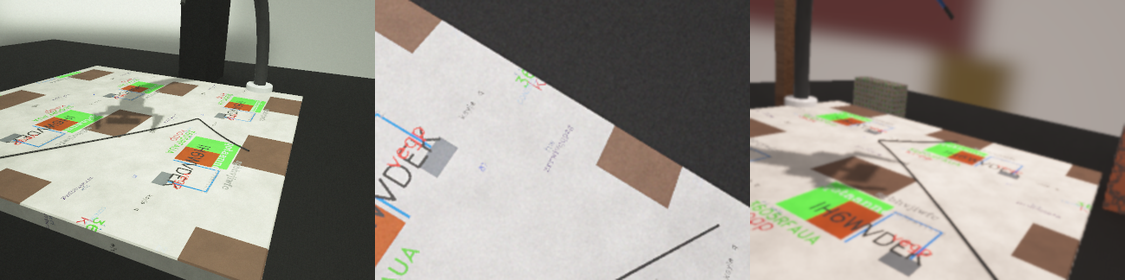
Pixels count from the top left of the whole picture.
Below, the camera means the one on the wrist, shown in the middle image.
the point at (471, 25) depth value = 1.25 metres
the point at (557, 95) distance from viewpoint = 0.50 metres
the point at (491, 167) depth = 0.43 metres
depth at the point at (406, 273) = 0.37 metres
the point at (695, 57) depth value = 1.52 metres
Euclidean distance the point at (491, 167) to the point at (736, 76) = 1.35 metres
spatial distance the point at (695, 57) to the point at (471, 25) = 0.82 metres
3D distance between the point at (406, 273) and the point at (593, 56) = 1.11 metres
